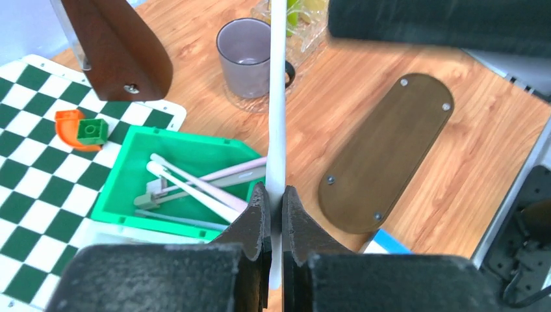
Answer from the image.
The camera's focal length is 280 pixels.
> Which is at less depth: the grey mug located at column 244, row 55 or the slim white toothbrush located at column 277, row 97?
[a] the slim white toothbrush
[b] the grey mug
a
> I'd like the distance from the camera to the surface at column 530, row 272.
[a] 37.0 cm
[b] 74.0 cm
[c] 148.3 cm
a
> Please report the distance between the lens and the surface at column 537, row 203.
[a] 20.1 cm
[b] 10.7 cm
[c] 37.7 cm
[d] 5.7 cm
c
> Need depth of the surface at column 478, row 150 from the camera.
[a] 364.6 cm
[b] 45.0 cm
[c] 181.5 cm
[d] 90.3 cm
b
